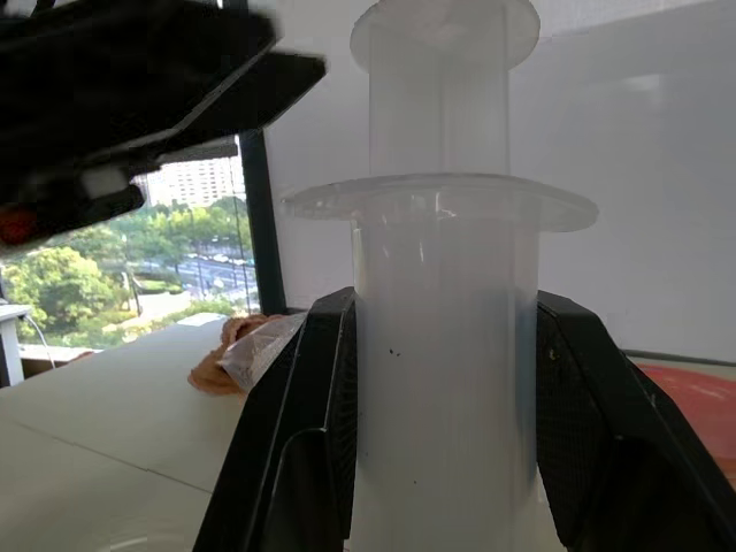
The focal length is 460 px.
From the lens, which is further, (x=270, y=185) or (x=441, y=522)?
(x=270, y=185)

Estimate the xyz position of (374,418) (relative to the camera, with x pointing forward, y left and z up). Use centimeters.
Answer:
(8.4, -0.2, -2.6)

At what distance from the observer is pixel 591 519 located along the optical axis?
6.3cm

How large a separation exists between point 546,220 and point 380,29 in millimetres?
49

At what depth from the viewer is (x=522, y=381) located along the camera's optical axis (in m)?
0.08

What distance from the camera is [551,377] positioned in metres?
0.08

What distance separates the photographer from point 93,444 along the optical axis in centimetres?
43.7

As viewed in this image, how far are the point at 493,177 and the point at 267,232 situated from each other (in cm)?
81.2

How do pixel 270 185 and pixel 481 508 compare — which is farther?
pixel 270 185

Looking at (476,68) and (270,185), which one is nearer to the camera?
(476,68)

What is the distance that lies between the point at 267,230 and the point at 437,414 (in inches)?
31.74

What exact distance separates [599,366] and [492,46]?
61 mm

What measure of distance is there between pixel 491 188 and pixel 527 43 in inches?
1.56

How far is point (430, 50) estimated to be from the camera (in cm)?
8.5

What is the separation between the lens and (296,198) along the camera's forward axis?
79 millimetres

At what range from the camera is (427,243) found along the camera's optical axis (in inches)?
3.04

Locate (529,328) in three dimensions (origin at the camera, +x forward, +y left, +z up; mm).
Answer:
(82, -30, -9)

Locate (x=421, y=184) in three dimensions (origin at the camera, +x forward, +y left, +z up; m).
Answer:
(0.074, -0.010, 0.015)

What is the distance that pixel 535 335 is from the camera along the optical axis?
0.08 metres

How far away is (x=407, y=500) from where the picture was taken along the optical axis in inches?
3.28

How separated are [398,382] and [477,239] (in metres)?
0.03
